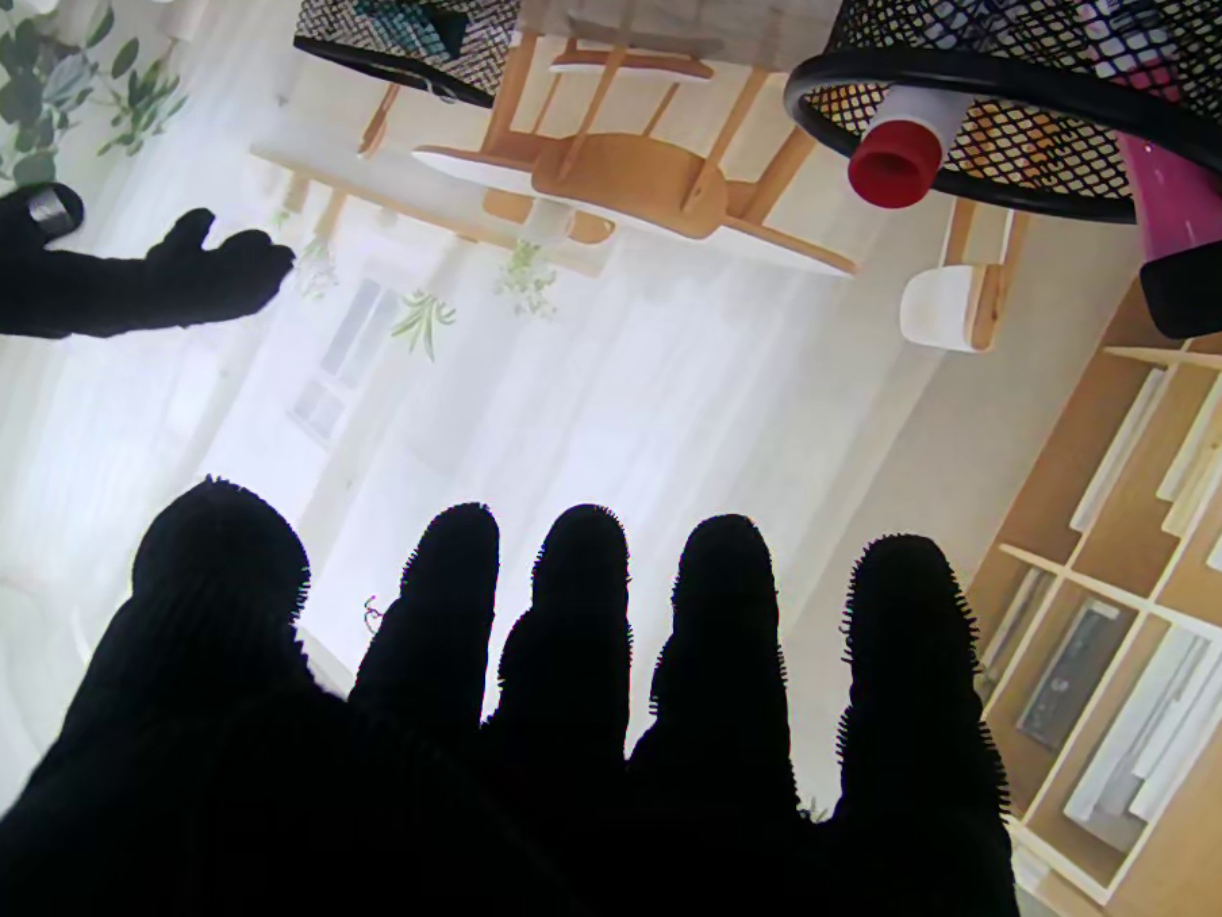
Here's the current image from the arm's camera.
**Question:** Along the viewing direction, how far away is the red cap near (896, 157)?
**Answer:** 127 mm

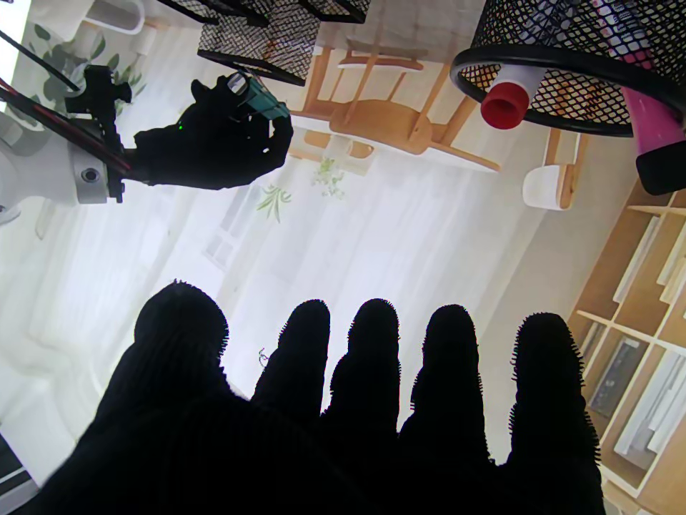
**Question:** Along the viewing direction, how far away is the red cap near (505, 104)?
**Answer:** 127 mm

